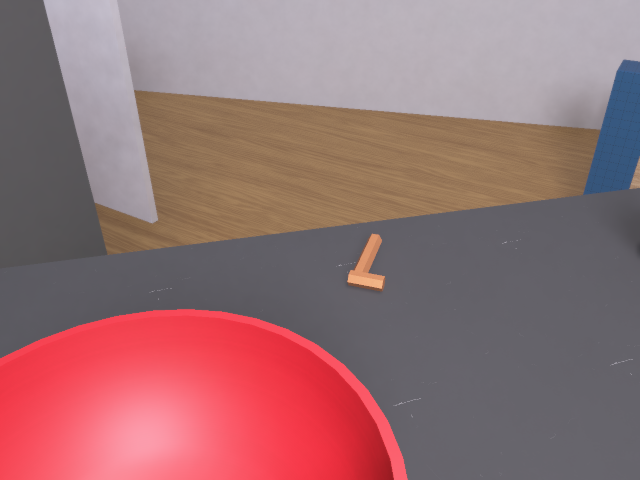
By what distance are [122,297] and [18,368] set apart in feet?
0.33

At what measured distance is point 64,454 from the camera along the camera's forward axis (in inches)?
6.88

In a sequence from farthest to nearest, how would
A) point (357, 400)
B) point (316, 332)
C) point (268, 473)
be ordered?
point (316, 332)
point (268, 473)
point (357, 400)

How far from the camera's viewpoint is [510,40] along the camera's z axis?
11.184 ft

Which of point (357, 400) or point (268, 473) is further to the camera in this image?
point (268, 473)

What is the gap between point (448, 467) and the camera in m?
0.19

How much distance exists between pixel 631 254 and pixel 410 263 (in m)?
0.11

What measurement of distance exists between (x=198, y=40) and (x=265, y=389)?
13.298 feet

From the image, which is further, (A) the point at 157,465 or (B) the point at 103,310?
(B) the point at 103,310

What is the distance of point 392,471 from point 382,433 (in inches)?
0.41

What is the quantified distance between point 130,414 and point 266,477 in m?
0.05

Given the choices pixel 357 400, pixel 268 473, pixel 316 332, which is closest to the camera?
pixel 357 400

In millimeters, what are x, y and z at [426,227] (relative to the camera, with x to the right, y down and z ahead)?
(58, -7, 316)

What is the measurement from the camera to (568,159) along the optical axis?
319.8 centimetres

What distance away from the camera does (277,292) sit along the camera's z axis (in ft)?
0.88

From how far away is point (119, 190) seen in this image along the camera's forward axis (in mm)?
2671

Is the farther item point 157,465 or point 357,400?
point 157,465

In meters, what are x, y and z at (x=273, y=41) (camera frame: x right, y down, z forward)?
(-0.302, -1.291, 3.776)

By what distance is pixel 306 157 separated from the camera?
3247mm

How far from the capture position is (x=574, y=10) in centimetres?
324.2

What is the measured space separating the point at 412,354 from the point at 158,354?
0.10 m

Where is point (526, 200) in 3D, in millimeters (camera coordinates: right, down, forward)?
(1002, -192, 2818)

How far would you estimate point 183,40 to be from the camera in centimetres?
393.1
